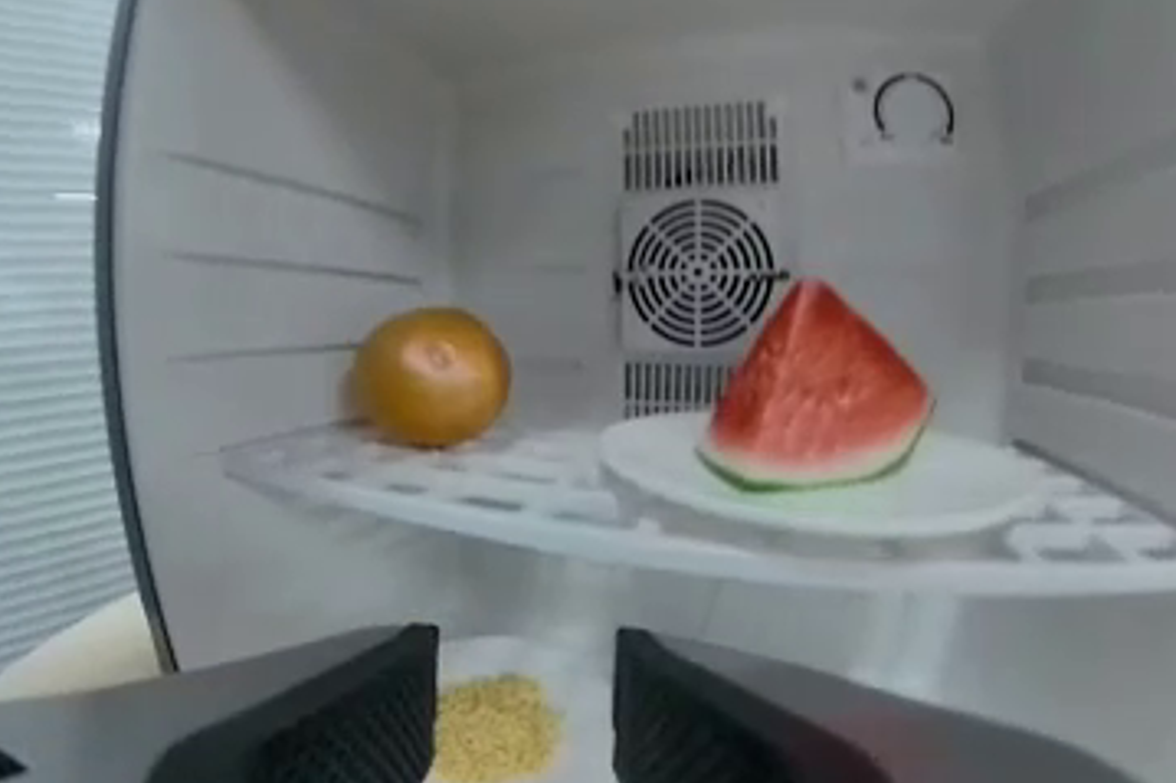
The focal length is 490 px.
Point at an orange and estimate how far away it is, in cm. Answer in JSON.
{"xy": [434, 375], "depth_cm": 20.0}
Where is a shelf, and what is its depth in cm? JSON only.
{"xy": [440, 486], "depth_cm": 17.1}
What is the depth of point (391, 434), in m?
0.213
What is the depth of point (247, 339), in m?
0.204
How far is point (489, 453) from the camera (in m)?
0.214
